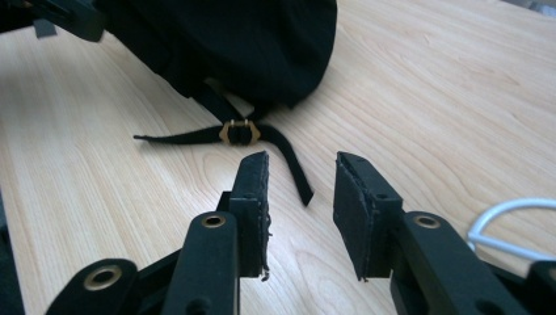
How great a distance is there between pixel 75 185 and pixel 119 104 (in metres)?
0.09

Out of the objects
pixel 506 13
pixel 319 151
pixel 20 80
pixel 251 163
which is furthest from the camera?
pixel 506 13

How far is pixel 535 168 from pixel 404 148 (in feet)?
0.31

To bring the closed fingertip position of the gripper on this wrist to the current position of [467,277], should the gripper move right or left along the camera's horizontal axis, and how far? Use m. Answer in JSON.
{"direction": "right", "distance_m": 0.026}

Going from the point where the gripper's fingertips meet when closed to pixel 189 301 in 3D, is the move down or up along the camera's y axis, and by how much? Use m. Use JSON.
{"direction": "down", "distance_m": 0.018}

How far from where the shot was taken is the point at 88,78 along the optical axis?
277 mm

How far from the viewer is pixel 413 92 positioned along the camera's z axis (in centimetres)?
26.6

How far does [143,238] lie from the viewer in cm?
17.2

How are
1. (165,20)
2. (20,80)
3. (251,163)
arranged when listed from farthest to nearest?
(20,80), (165,20), (251,163)

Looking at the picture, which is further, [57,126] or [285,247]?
[57,126]

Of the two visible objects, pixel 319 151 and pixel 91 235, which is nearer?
pixel 91 235

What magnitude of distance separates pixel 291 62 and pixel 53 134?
0.657 ft

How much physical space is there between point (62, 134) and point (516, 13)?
54.2cm

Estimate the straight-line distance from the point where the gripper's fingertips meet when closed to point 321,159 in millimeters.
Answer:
103

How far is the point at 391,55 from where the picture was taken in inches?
12.11

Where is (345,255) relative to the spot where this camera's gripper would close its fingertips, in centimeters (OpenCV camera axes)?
(3.1, 5.1, 5.4)

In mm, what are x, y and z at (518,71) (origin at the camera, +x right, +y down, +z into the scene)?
(247, -88, 290)

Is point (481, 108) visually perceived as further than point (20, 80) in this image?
No

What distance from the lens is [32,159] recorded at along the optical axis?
211 mm

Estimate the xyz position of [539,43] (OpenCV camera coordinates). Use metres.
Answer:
(0.301, -0.130, 0.326)

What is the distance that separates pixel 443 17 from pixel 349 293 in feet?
1.24

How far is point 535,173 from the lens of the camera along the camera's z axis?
206 mm

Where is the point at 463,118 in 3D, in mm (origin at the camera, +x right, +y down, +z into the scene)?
(160, -33, 243)

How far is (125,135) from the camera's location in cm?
22.7

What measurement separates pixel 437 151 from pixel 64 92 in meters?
0.33

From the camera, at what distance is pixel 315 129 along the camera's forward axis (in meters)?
0.23

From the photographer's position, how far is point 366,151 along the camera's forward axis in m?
0.22
